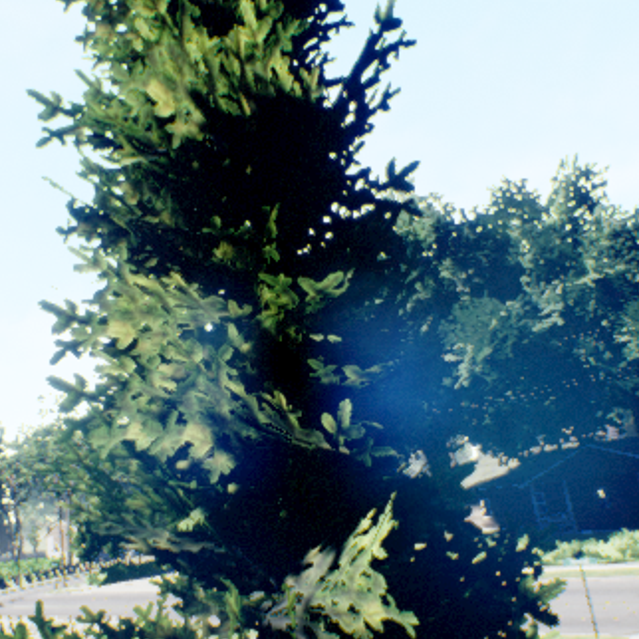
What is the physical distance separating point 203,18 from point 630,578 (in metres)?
26.9

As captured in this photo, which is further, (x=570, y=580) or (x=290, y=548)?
(x=570, y=580)

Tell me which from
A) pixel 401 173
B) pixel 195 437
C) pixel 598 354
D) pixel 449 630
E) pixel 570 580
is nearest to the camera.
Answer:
pixel 195 437

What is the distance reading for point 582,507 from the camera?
157ft

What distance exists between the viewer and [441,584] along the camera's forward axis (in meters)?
7.39

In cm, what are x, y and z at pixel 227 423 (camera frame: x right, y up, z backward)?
(-105, -118, -703)

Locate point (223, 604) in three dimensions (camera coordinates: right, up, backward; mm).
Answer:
(-1001, -2943, -6320)

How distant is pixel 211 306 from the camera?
8.04 m

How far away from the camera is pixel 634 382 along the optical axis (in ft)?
181

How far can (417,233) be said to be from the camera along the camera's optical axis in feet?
128

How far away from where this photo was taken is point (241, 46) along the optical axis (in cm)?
736

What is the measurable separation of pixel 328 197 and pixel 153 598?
39.8 m

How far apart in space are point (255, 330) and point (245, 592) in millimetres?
3774

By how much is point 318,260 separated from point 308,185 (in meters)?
1.09

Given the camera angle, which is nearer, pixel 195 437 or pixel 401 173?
pixel 195 437

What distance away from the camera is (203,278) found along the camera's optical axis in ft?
30.6

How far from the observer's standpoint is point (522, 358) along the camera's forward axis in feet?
105

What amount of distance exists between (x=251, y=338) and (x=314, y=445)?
1.50 metres

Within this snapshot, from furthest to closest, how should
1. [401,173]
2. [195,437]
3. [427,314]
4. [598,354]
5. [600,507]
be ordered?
[598,354], [600,507], [427,314], [401,173], [195,437]

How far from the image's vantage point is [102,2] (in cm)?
928

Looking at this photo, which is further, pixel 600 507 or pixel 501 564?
pixel 600 507

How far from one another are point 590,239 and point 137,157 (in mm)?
59360

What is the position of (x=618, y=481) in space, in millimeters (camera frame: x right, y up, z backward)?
(21347, -11719, -46088)
